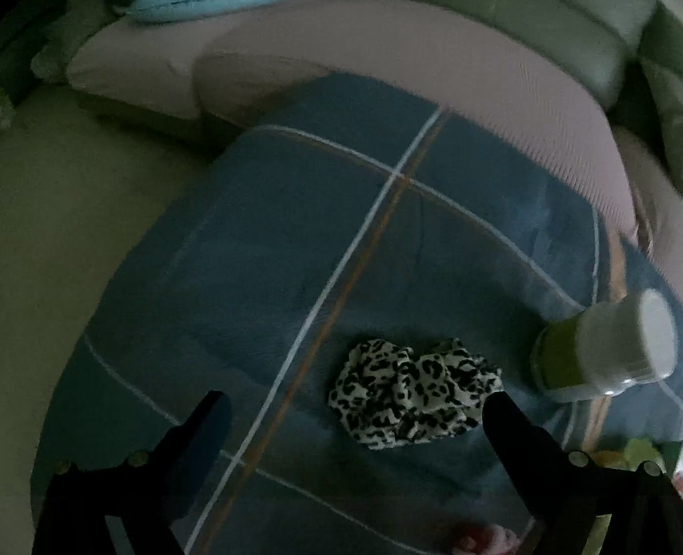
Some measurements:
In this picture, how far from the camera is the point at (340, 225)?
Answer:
Estimated at 193 mm.
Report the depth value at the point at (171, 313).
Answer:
The point at (171, 313) sits about 164 mm away.
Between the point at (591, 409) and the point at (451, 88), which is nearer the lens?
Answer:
The point at (591, 409) is in front.
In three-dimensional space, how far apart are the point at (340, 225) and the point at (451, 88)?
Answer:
Close to 275 mm.
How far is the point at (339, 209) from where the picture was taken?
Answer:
198 mm.
